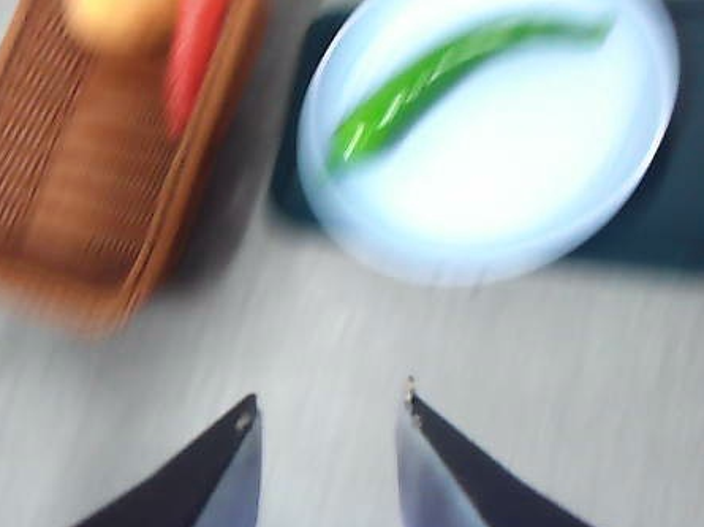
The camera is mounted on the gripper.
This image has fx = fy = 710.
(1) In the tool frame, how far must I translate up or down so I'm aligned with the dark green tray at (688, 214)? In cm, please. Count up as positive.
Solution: -2.8
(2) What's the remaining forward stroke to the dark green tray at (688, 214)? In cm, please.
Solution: 23.5
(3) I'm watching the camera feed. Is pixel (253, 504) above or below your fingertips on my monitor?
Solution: below
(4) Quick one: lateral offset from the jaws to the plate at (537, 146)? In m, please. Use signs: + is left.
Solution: -0.112
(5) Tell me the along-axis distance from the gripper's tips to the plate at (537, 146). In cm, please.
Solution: 28.2
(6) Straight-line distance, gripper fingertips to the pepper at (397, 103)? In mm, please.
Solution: 305
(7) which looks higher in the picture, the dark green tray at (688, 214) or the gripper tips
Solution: the dark green tray at (688, 214)
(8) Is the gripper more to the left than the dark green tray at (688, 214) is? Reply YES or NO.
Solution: YES
